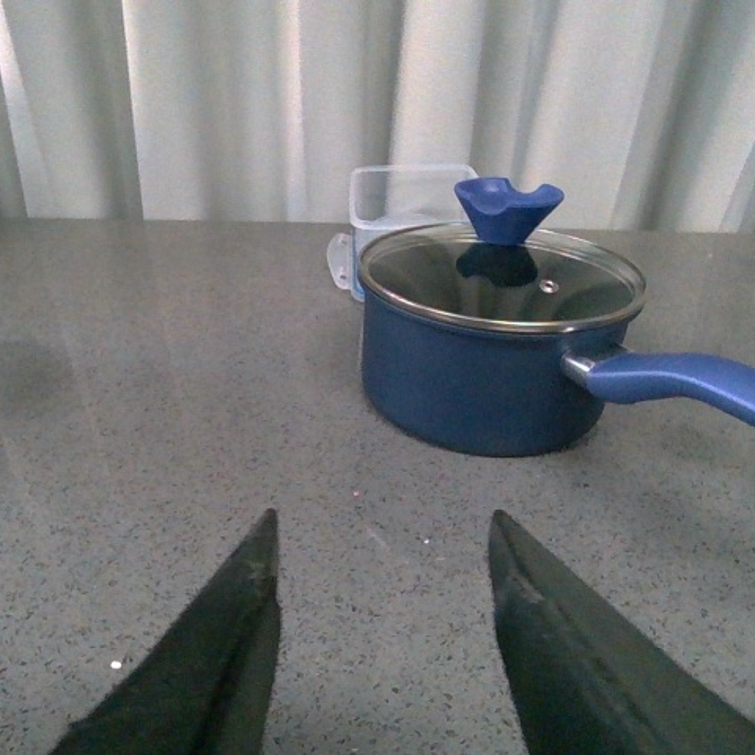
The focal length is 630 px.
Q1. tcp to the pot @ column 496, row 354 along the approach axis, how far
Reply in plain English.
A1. Something like 8.5 in.

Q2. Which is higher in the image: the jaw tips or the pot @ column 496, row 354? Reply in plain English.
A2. The pot @ column 496, row 354 is higher in the image.

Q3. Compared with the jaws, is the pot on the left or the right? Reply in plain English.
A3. From what I can see, right.

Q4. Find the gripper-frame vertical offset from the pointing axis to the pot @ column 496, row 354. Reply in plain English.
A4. The gripper should go 3.1 in down.

